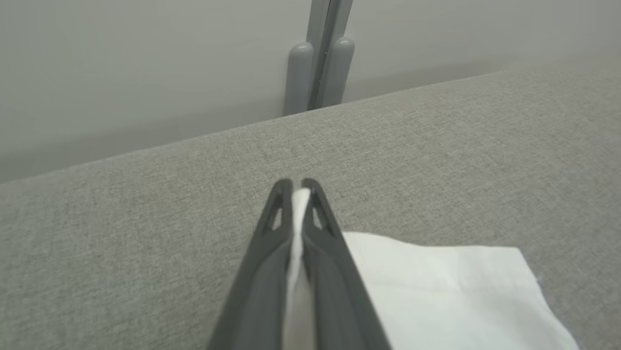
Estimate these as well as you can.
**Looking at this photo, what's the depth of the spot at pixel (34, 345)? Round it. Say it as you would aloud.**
Eleven centimetres.

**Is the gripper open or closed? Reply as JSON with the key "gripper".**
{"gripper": "closed"}

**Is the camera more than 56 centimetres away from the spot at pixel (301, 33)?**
No.

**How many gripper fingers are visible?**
Two fingers

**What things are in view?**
A dark gripper, a white cloth, a grey textured surface, a pale panel and grey parts with rounded ends.

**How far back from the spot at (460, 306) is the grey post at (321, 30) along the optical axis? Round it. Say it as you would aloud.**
Thirty centimetres.

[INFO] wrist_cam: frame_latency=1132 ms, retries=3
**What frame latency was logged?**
The logged frame latency was 1132 ms.

